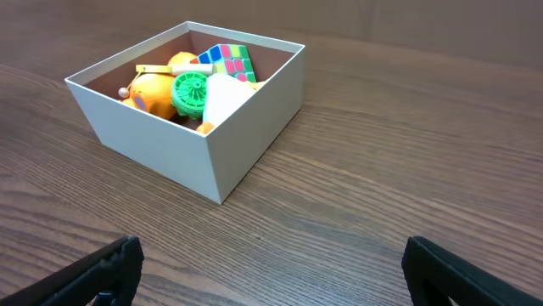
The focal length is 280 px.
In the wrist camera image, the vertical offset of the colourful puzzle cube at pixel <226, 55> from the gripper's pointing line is 3.7 centimetres up.
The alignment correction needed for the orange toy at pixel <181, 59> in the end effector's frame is 11.9 centimetres left and 3.1 centimetres up.
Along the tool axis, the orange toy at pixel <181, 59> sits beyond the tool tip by 31.4 centimetres.
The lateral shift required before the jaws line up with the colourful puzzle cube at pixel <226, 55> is 5.6 centimetres left.
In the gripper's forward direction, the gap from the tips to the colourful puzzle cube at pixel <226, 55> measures 30.1 centimetres.
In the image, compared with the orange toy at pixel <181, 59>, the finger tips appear lower.
